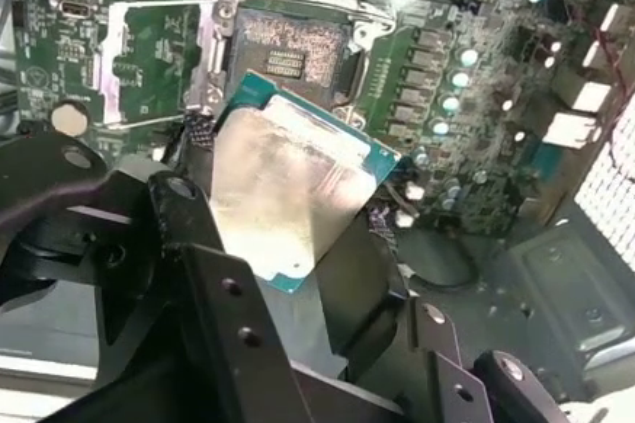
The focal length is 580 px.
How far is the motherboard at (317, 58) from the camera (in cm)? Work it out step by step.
Actual span ≈ 29.5 cm
Edges: (18, 58), (593, 58)
Apparent span = 593 - 18 = 575 px
Distance = focal length · actual span / apparent span = 580 · 29.5 / 575 = 29.8 cm
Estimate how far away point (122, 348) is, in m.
0.100
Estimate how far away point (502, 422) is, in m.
0.104
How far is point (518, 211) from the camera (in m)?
0.328
